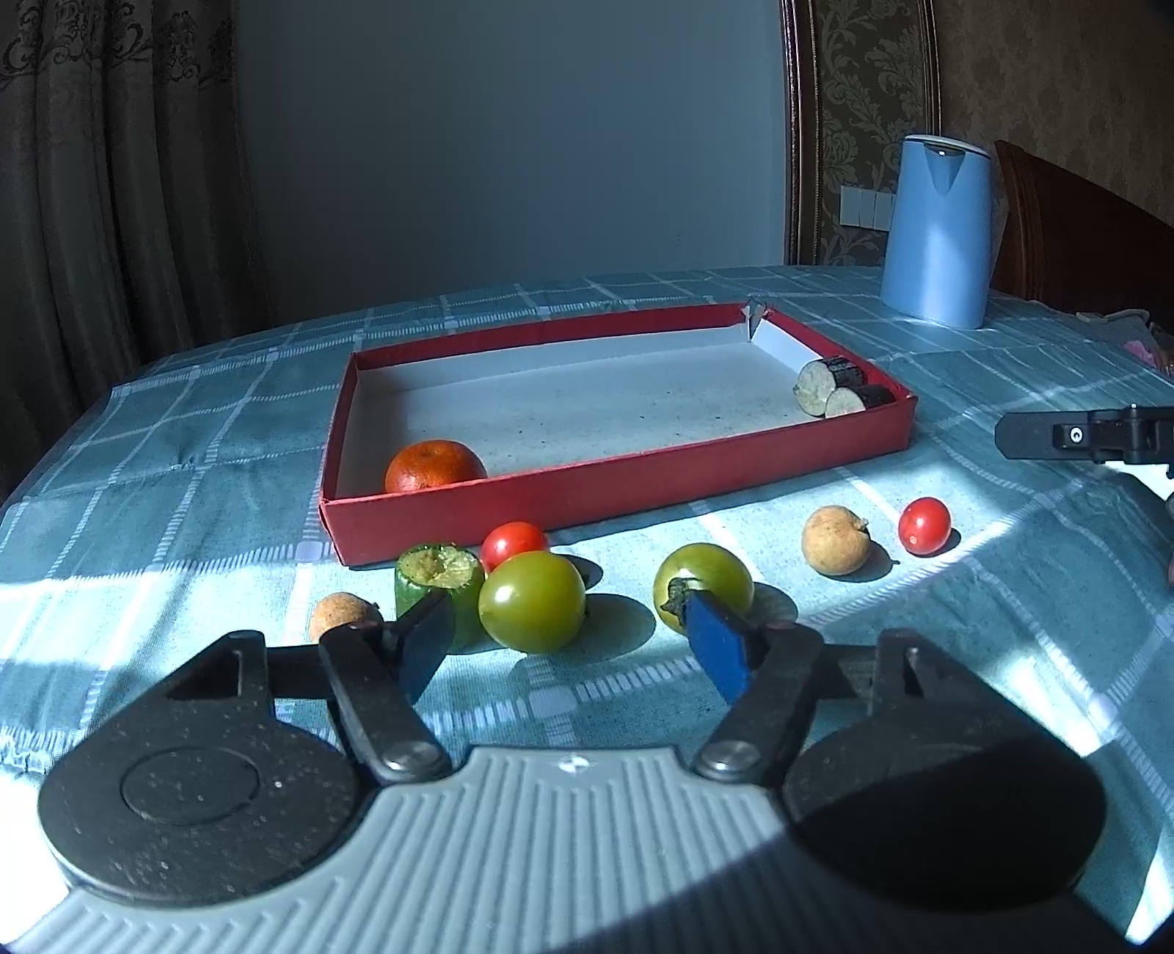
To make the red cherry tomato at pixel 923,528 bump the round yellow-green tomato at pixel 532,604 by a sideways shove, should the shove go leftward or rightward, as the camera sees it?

Leftward.

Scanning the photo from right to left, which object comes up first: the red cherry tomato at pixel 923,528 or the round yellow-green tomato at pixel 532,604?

The red cherry tomato.

